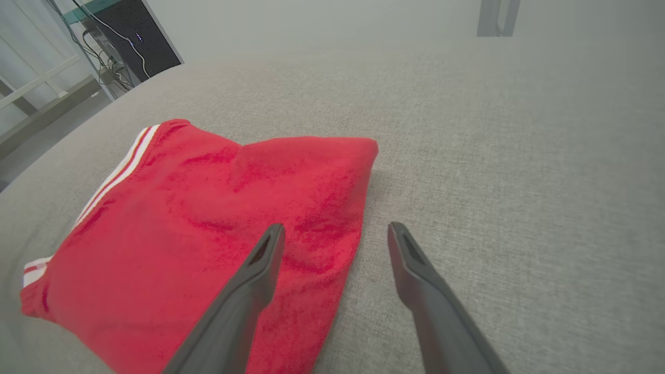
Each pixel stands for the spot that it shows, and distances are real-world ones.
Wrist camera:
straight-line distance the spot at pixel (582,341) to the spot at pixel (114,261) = 0.225 m
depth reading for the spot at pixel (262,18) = 0.679 m
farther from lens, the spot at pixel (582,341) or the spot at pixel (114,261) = the spot at pixel (114,261)
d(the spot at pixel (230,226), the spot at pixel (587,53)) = 0.300 m
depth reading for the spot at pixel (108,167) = 0.278 m
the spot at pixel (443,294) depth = 0.076 m
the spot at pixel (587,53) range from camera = 0.196 m
